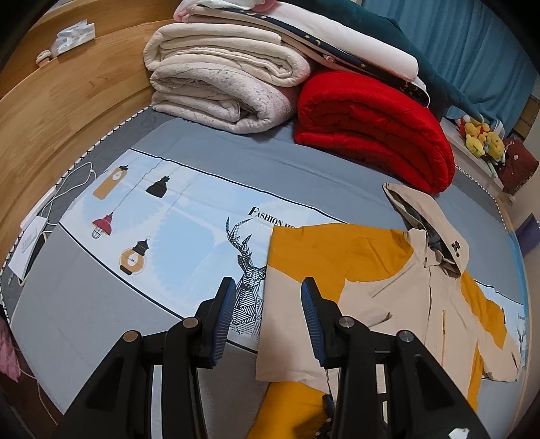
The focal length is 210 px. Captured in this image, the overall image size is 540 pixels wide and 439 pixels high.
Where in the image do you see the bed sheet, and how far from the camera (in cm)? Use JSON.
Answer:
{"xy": [189, 216], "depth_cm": 41.4}

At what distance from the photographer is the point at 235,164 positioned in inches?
20.46

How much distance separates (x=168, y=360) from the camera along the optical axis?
0.172 ft

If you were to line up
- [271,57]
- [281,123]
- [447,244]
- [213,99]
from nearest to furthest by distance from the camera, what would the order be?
[447,244], [271,57], [213,99], [281,123]

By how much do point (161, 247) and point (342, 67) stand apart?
26.68 inches

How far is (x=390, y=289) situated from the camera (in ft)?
1.120

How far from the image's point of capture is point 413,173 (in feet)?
1.745

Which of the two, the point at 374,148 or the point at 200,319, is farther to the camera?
the point at 374,148

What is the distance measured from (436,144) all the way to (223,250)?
2.042 feet

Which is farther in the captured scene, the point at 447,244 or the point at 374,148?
the point at 374,148

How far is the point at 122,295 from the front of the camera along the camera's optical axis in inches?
11.73

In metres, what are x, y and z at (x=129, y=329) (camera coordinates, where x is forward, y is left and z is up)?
(0.268, 0.238, -0.170)

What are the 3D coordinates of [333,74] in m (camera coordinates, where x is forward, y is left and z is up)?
(0.455, -0.187, 0.445)

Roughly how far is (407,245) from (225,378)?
0.444 metres

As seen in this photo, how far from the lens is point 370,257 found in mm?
394

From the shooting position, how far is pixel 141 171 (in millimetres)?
471

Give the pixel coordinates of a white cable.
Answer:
[68, 182]

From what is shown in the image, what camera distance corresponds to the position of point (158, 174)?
18.52 inches

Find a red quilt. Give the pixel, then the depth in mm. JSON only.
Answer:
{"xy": [371, 128], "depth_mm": 483}

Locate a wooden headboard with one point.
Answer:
(68,101)

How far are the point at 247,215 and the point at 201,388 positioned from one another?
13.38 inches
